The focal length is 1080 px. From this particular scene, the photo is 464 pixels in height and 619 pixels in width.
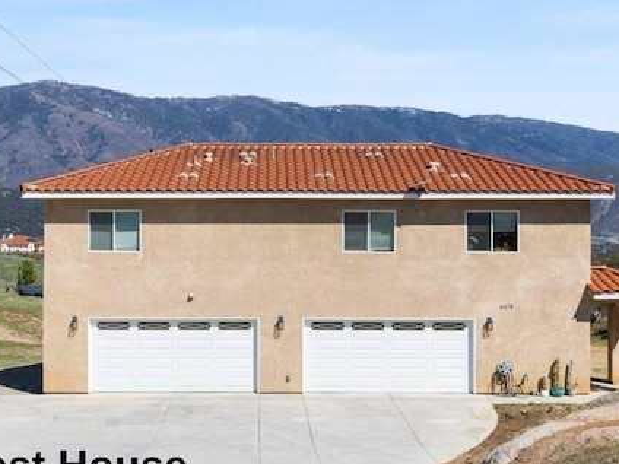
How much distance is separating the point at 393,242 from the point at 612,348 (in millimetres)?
6522

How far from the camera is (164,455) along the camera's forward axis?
1968 cm

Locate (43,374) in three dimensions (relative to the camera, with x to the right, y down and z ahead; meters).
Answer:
(-6.64, 3.55, 27.27)

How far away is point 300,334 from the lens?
86.2 ft

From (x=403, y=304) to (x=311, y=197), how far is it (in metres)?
3.44

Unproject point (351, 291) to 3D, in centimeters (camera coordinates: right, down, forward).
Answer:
(102, 144, 2627)

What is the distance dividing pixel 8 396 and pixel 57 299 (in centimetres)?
252

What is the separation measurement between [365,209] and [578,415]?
24.9ft

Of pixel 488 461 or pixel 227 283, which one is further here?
pixel 227 283

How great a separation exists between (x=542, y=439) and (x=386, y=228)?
9.25 m

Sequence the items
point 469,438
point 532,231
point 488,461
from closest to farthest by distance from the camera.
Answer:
point 488,461 < point 469,438 < point 532,231

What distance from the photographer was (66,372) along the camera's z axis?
26298mm

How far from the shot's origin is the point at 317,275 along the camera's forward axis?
1035 inches

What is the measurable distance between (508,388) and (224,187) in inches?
333

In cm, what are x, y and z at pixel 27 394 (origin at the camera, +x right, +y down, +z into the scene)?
(-677, 390, 2624)

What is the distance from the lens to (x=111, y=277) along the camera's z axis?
2634 centimetres

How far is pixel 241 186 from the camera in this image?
26129mm

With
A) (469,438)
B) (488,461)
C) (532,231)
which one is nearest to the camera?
(488,461)

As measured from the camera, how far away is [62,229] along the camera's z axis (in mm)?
26380

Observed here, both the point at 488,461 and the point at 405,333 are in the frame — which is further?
the point at 405,333

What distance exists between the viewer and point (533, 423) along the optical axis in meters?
22.9

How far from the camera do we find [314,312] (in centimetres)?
2628
